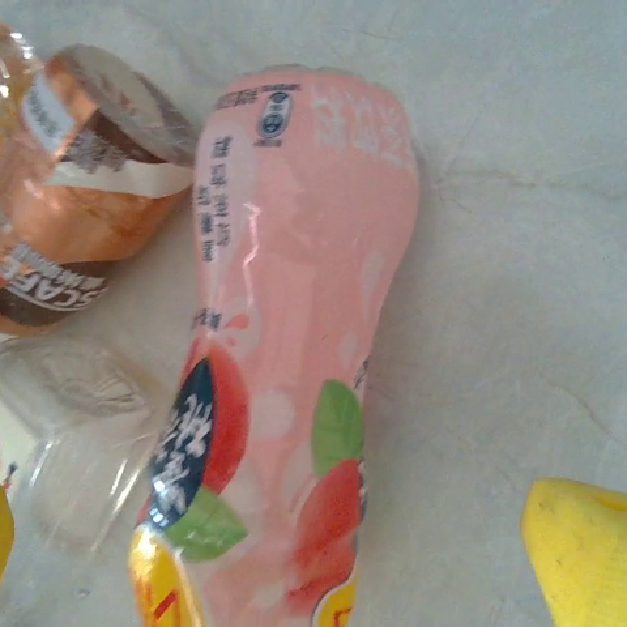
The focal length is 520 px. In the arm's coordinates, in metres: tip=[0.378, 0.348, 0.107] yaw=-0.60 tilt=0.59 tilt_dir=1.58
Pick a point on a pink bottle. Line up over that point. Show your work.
Pink bottle: at (244, 541)
Spot straight below the gripper: (326, 452)
Gap right in the image ≈ -0.019 m
Gap up in the image ≈ -0.022 m
Image right, in the arm's axes = (cos(yaw), sin(yaw)) = (cos(-0.60), sin(-0.60)) = (0.825, -0.565)
Image up, in the arm's axes = (-sin(yaw), cos(yaw)) = (0.565, 0.825)
Move = gap right * image right + gap up * image up = -0.019 * (0.825, -0.565) + (-0.022) * (0.565, 0.825) = (-0.028, -0.007) m
Target = tip + move = (0.378, 0.348) + (-0.028, -0.007) = (0.350, 0.341) m
Distance to move = sqrt((-0.028)^2 + (-0.007)^2) = 0.029 m
Already lined up (within 0.02 m)? 0.029 >= 0.02, so no
